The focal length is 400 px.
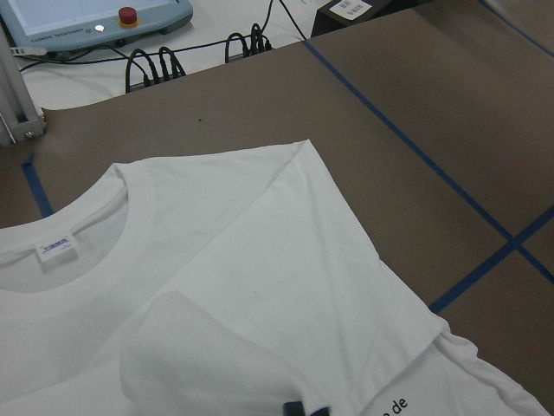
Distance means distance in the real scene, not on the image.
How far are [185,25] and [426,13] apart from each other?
0.433 m

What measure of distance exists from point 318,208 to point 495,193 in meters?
0.221

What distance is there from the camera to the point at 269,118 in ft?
1.624

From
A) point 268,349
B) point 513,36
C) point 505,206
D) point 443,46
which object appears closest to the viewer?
point 268,349

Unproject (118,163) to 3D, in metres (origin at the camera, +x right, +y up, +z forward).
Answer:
(-0.168, 0.049, 0.424)

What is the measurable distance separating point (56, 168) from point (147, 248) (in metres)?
0.135

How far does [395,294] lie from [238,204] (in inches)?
6.96

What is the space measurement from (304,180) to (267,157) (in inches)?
2.02

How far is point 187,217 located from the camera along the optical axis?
1.309ft

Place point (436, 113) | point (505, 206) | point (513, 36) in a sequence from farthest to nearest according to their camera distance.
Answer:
point (513, 36) > point (436, 113) > point (505, 206)

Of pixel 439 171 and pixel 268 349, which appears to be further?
pixel 439 171

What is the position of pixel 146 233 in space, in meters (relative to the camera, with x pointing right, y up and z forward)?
(-0.124, -0.022, 0.382)

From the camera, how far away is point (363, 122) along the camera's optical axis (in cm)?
51.5

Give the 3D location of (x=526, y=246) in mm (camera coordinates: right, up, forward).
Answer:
(272, -39, 438)

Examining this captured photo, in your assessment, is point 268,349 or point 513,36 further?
point 513,36

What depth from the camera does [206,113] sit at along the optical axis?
0.484 m

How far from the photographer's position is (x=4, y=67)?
35.4 cm

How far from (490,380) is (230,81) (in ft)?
1.430

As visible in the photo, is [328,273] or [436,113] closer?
[328,273]

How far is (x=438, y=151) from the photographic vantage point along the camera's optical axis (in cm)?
50.4

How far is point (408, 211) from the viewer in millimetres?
442

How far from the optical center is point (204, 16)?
77.7 centimetres

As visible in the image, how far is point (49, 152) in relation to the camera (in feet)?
1.370
